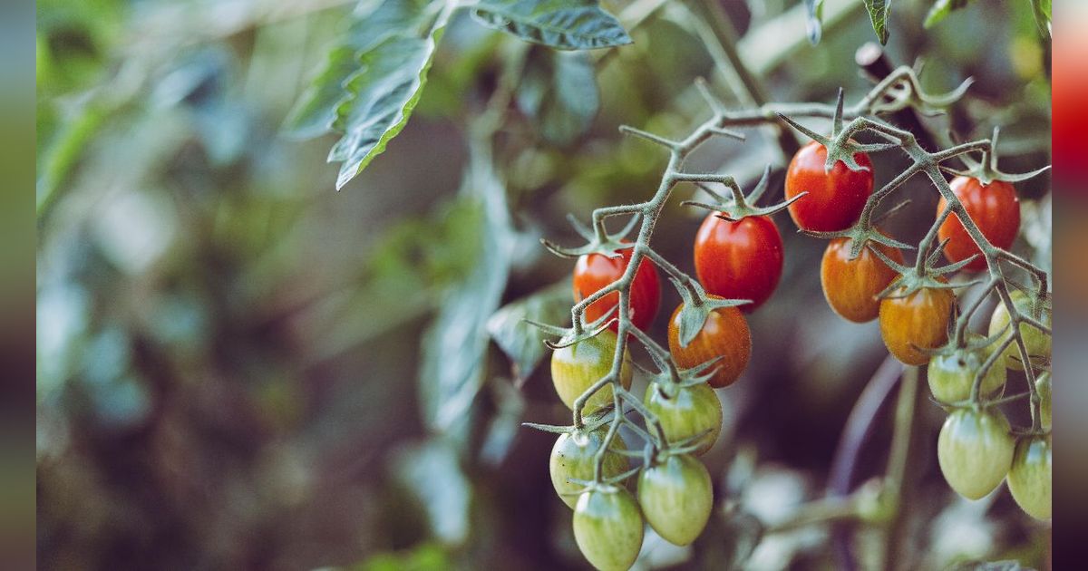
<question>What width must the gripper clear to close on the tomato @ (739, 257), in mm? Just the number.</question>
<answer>30</answer>
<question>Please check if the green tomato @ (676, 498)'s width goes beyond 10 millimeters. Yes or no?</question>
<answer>yes</answer>
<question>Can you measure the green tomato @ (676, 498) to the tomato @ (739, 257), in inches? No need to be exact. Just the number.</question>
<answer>3</answer>
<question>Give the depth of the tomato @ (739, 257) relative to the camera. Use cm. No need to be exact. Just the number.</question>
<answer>44</answer>
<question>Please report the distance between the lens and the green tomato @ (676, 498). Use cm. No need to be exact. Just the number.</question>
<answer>40</answer>
